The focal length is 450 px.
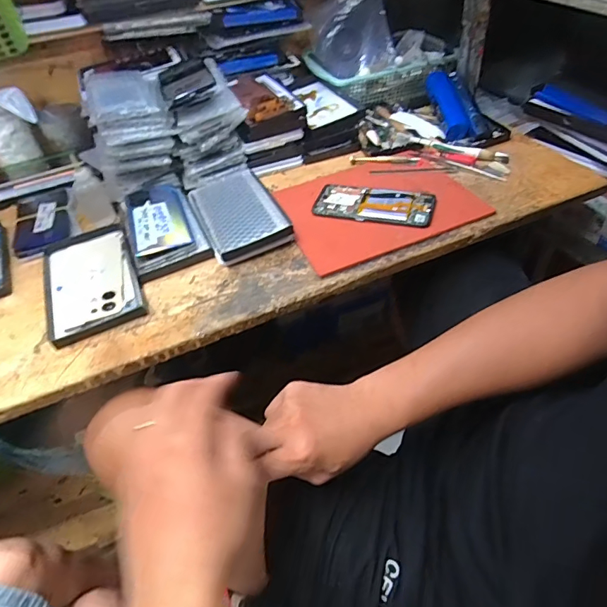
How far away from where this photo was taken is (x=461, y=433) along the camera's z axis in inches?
18.47

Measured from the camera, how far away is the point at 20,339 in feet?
1.688

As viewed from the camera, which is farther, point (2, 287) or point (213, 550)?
point (2, 287)

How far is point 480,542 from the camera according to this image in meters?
0.373

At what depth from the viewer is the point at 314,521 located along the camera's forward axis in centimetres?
44.4

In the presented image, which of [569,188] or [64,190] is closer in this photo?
[569,188]

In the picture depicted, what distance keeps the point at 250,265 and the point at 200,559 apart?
35.2cm

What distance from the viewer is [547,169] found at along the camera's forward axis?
2.027 feet

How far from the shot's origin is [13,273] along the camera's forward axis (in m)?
0.588

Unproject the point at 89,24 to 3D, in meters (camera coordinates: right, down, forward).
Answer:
(-0.313, -0.411, 0.646)

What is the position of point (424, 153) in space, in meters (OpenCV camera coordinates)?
(0.185, -0.230, 0.667)

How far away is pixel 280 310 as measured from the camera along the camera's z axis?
515 mm

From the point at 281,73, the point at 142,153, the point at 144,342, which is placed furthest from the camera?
the point at 281,73

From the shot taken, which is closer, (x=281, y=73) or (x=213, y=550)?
(x=213, y=550)

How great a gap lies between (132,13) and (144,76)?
3.46 inches

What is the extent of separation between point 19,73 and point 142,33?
0.206 metres

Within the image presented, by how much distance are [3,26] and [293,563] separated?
573mm

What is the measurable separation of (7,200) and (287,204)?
0.437 meters

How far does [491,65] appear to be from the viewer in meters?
0.978

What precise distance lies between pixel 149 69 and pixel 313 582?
0.739 metres

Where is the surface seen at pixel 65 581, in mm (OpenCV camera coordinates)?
(-267, 312, 534)

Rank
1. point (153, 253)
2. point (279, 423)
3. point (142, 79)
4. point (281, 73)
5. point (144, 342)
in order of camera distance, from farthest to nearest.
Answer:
point (281, 73)
point (142, 79)
point (153, 253)
point (144, 342)
point (279, 423)

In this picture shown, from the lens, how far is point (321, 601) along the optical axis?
43.4 cm
